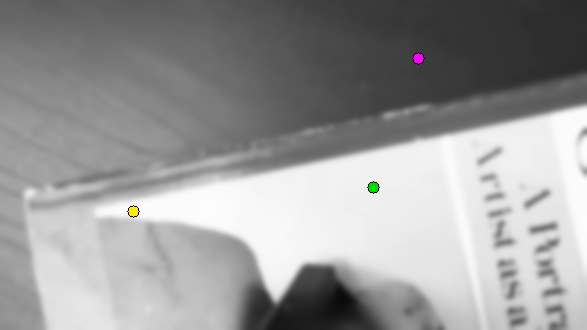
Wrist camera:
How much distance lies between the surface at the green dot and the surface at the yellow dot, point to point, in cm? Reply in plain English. Going straight from the surface at the green dot to the surface at the yellow dot covers 5 cm.
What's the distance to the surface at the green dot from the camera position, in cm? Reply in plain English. Looking through the camera, the surface at the green dot is about 15 cm away.
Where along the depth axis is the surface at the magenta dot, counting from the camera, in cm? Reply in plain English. Relative to the camera, the surface at the magenta dot sits at a depth of 17 cm.
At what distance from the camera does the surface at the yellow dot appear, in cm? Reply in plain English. The estimated depth of the surface at the yellow dot from the camera is 16 cm.
